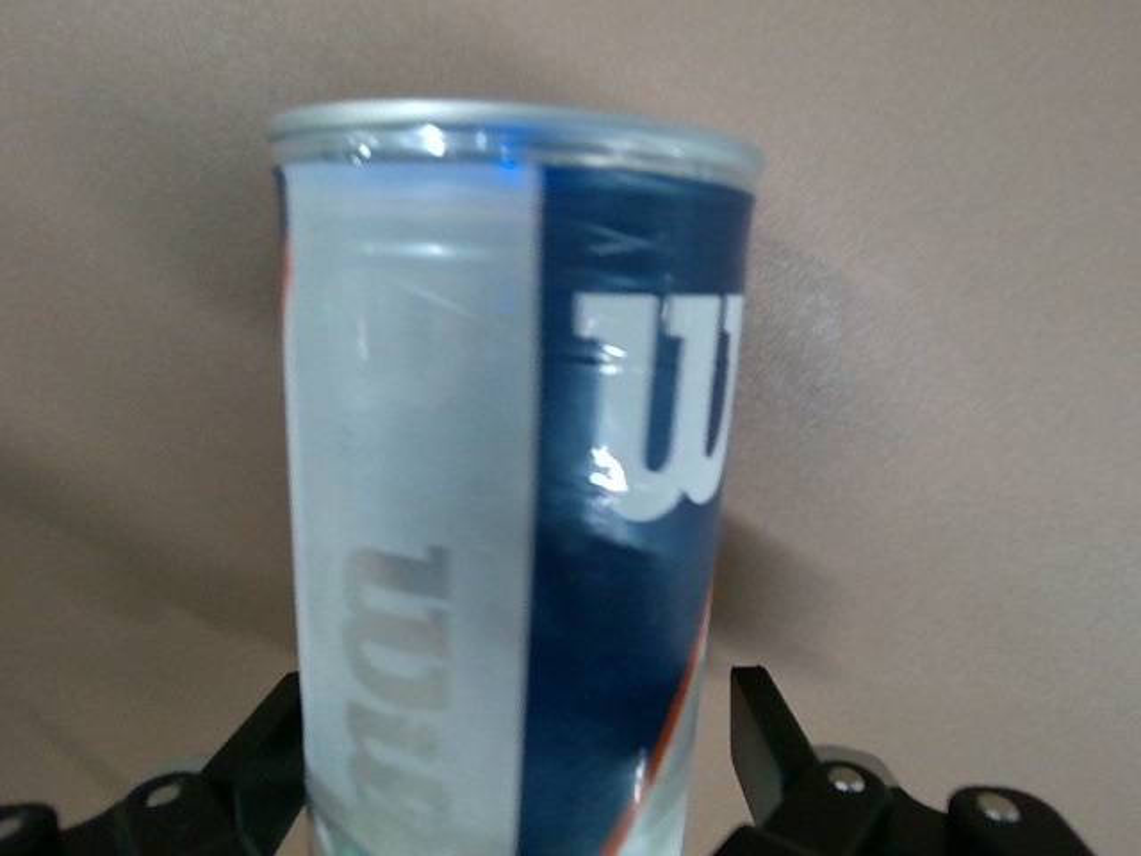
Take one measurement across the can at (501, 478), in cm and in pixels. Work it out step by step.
Actual size ~ 6.8 cm
Opposite edges: (291, 478), (721, 478)
Apparent size = 721 - 291 = 430 px
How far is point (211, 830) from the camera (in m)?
0.093
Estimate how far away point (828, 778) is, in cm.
10.5
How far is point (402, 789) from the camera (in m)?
0.103
